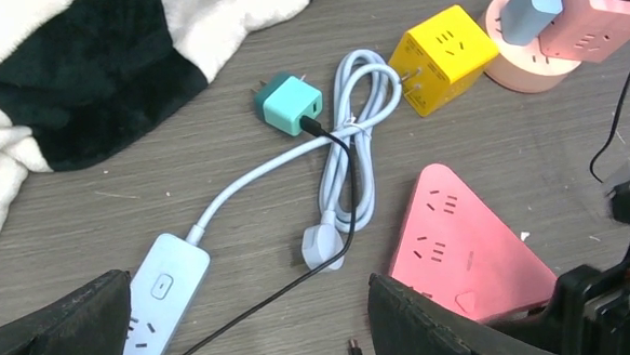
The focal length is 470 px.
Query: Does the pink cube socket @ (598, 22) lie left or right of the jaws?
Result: Right
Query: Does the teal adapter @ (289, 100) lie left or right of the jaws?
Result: Right
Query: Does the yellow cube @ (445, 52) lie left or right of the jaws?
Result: Right
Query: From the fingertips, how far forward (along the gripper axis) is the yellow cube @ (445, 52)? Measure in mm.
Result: ~273 millimetres
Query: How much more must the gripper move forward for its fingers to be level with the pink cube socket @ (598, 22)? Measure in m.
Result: ~0.294 metres
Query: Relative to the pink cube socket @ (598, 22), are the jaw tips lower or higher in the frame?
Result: Lower
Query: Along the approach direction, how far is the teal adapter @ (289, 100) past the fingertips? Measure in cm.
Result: ~24.8 centimetres
